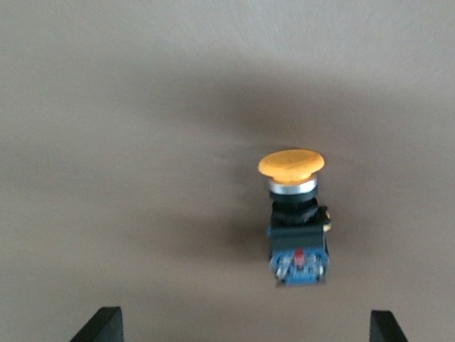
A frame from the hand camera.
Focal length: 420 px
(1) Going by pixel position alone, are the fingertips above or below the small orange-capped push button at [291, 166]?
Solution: below
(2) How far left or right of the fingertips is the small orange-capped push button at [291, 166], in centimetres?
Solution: right by 2
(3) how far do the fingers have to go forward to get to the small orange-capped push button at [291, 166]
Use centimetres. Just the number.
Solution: 8
